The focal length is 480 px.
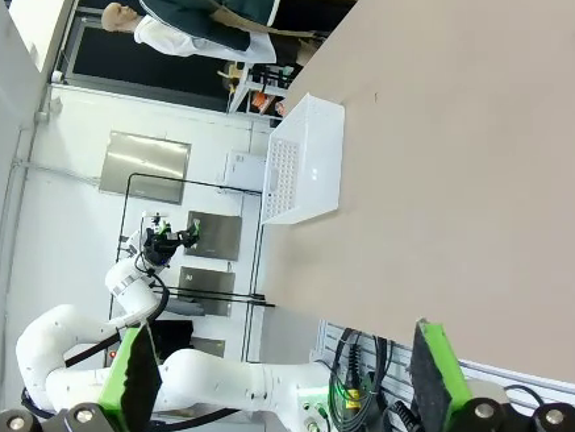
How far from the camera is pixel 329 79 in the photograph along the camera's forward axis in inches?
37.81

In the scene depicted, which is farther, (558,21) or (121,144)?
(121,144)

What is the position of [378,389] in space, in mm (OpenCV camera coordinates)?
(166, 318, 827)

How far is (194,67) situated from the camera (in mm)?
4685

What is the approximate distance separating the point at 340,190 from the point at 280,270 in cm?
34.5

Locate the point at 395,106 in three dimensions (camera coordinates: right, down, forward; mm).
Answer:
(155, -156, 659)

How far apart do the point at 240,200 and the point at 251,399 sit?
11.719 ft

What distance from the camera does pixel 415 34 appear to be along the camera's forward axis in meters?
0.622

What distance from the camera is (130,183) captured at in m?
4.236

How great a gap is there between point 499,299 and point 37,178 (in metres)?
4.406

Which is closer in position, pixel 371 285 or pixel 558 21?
pixel 558 21

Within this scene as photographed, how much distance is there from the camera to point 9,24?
2.878 metres

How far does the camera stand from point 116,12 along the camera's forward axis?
97.38 inches

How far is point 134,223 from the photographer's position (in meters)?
4.205

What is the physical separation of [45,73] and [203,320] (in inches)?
109.13

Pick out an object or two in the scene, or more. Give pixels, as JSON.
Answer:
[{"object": "basket", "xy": [301, 163]}]

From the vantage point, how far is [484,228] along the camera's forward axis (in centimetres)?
44.2

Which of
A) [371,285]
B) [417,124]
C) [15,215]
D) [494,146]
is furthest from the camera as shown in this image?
[15,215]
